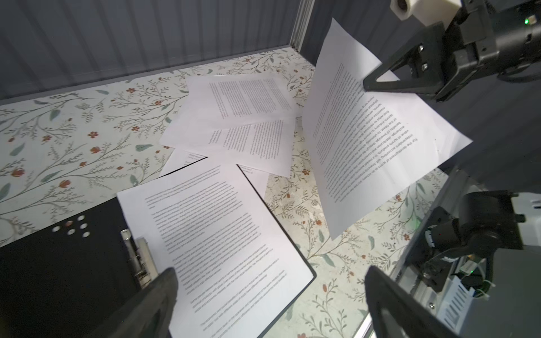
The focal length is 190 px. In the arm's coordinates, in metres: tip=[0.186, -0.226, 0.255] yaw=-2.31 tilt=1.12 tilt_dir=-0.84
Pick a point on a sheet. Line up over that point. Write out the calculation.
Sheet: pixel (378, 139)
Going straight down, the gripper lands at: (237, 308)
Gap right in the picture ≈ 0.154 m
Gap up in the picture ≈ 0.159 m
Picture right, in the arm's axes = (cos(yaw), sin(yaw)) = (cos(-2.31), sin(-2.31)) = (-0.674, -0.739)
Picture up, in the arm's axes = (-sin(yaw), cos(yaw)) = (0.739, -0.674)
Move = gap right × picture right + gap up × picture up = 0.154 × (-0.674, -0.739) + 0.159 × (0.739, -0.674) = (0.014, -0.221) m
New position = tip + move = (0.186, -0.226) + (0.014, -0.221) = (0.200, -0.447) m
Distance to move = √(0.014² + (-0.221)²) = 0.221 m
Lined up before moving (within 0.02 m)? 0.221 ≥ 0.02, so no
